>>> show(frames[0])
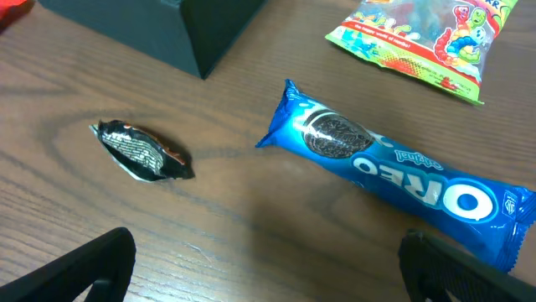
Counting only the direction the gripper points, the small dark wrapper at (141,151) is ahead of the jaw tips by 10.6 cm.
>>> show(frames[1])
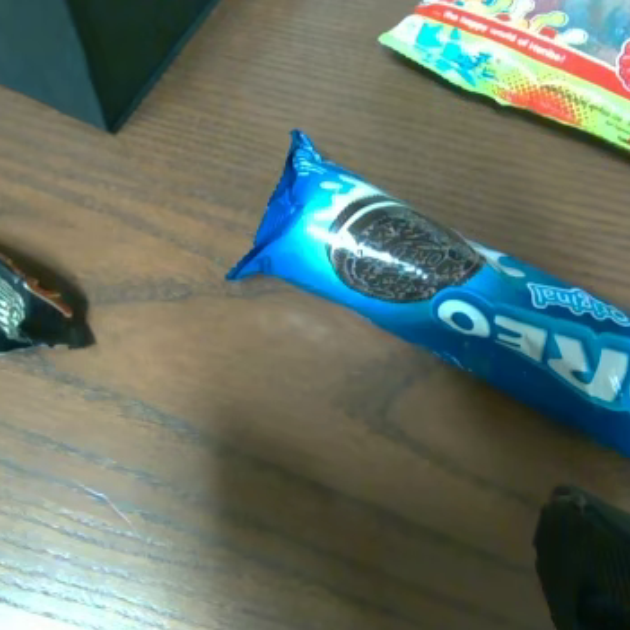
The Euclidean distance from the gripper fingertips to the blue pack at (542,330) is 11.6 cm.
